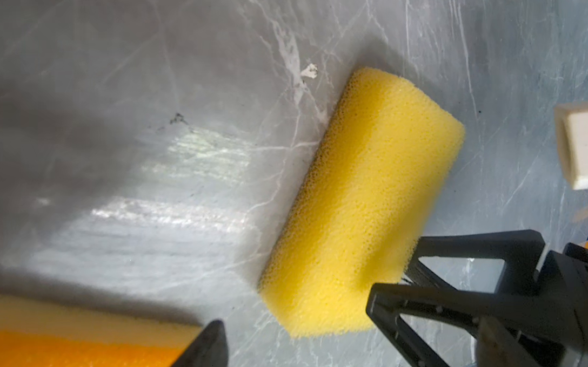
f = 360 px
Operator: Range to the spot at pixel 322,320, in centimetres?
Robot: The spot at pixel 322,320 sits about 17.0 centimetres away.
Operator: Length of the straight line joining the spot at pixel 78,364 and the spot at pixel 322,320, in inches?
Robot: Approximately 3.5 inches.
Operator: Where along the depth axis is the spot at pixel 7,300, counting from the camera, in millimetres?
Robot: Approximately 120 millimetres.
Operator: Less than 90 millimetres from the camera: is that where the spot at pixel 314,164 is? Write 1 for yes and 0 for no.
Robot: 0
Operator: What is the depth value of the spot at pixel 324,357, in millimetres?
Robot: Roughly 231 millimetres from the viewpoint.
